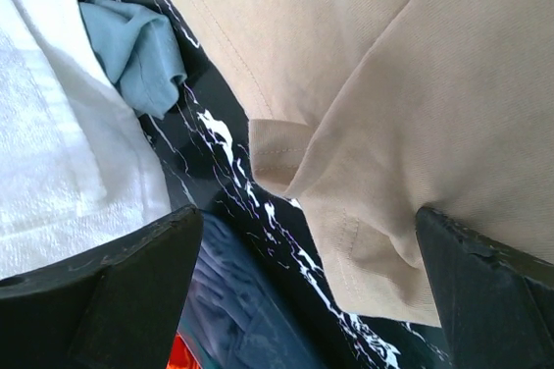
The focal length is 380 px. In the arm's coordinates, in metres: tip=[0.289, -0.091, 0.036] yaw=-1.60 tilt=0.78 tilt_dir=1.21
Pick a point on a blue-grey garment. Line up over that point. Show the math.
Blue-grey garment: at (131, 37)
Going straight down, the gripper lands at: (326, 204)
Gap right in the picture: about -0.179 m
Gap up in the picture: about 0.025 m
Picture right, in the arm's axes = (cos(yaw), sin(yaw)) = (cos(-1.60), sin(-1.60)) = (-0.029, -1.000)
Picture up, in the arm's axes = (-sin(yaw), cos(yaw)) = (1.000, -0.029)
Move = gap right * picture right + gap up * picture up = -0.179 * (-0.029, -1.000) + 0.025 * (1.000, -0.029) = (0.030, 0.178) m
New position = tip + move = (0.289, -0.091) + (0.030, 0.178) = (0.319, 0.087) m
Distance to move = sqrt(0.030^2 + 0.178^2) = 0.181 m
Lined up to begin with (within 0.02 m)? 0.181 >= 0.02, so no
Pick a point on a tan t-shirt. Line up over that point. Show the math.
Tan t-shirt: at (410, 69)
Going straight down, the gripper lands at: (326, 204)
Gap right in the picture: about 0.020 m
Gap up in the picture: about 0.060 m
Picture right, in the arm's axes = (cos(yaw), sin(yaw)) = (cos(-1.60), sin(-1.60)) = (-0.029, -1.000)
Picture up, in the arm's axes = (-sin(yaw), cos(yaw)) = (1.000, -0.029)
Move = gap right * picture right + gap up * picture up = 0.020 * (-0.029, -1.000) + 0.060 * (1.000, -0.029) = (0.059, -0.022) m
New position = tip + move = (0.289, -0.091) + (0.059, -0.022) = (0.348, -0.113) m
Distance to move = sqrt(0.059^2 + (-0.022)^2) = 0.063 m
Lined up to begin with (within 0.02 m)? 0.063 >= 0.02, so no
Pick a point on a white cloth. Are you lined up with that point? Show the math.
White cloth: at (81, 175)
Going straight down, the gripper lands at: (326, 204)
Gap right in the picture: about -0.153 m
Gap up in the picture: about -0.038 m (measured in the arm's xy plane; from this camera angle, the point appears above the landing spot)
Picture right, in the arm's axes = (cos(yaw), sin(yaw)) = (cos(-1.60), sin(-1.60)) = (-0.029, -1.000)
Picture up, in the arm's axes = (-sin(yaw), cos(yaw)) = (1.000, -0.029)
Move = gap right * picture right + gap up * picture up = -0.153 * (-0.029, -1.000) + (-0.038) * (1.000, -0.029) = (-0.034, 0.154) m
New position = tip + move = (0.289, -0.091) + (-0.034, 0.154) = (0.255, 0.063) m
Distance to move = sqrt((-0.034)^2 + 0.154^2) = 0.158 m
Lined up (within 0.02 m)? 0.158 >= 0.02, so no
